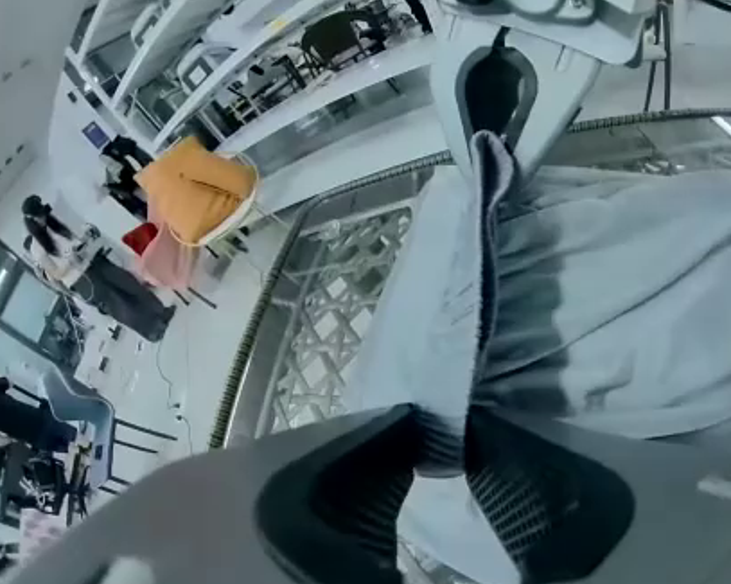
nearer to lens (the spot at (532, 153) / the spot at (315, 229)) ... the spot at (532, 153)
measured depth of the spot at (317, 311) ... 279mm
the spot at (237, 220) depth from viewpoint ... 1311mm
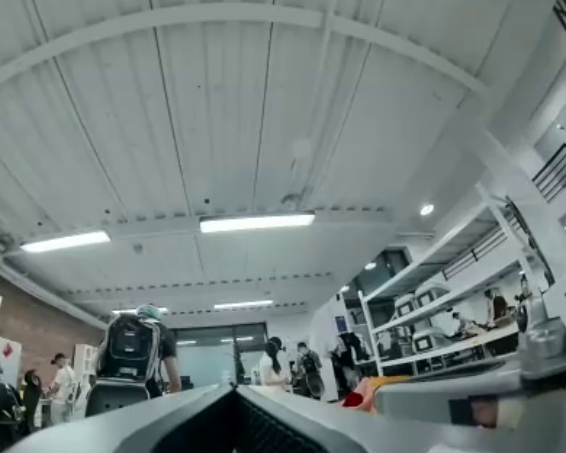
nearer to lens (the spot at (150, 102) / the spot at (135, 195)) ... the spot at (150, 102)
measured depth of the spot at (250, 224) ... 2276mm
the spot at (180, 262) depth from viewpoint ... 3198mm
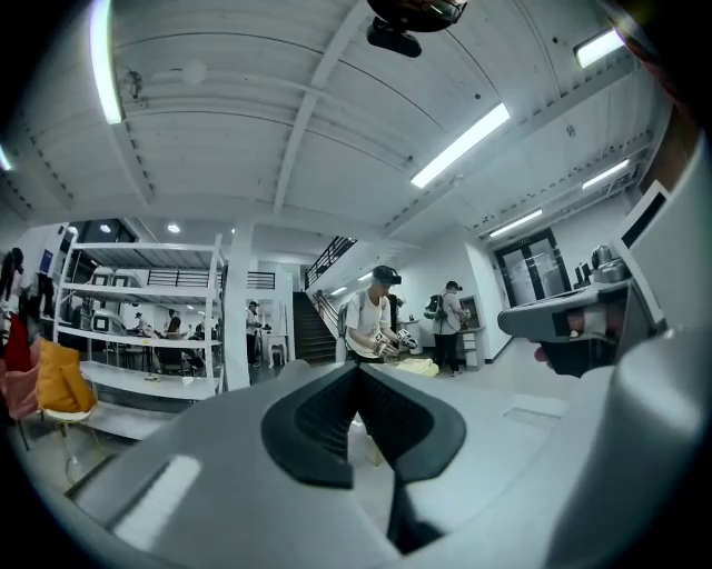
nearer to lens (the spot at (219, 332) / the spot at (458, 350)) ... the spot at (219, 332)
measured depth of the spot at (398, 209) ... 2799mm
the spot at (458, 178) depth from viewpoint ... 1653mm
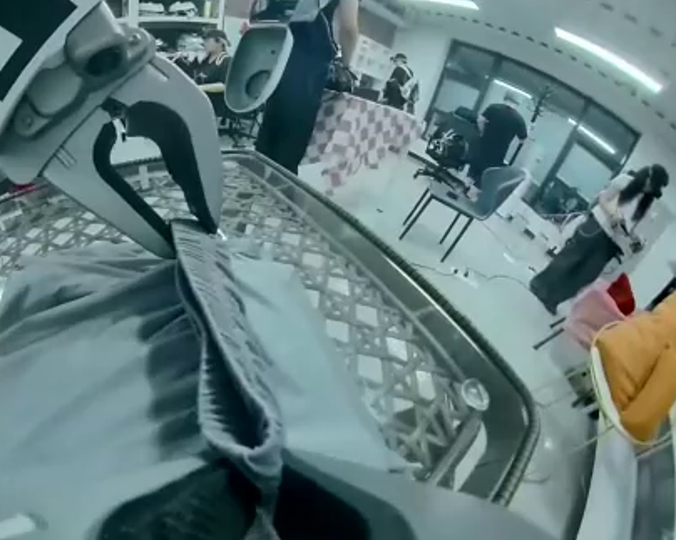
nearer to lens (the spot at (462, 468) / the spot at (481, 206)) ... the spot at (462, 468)
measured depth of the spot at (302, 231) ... 331mm
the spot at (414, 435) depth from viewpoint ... 176mm
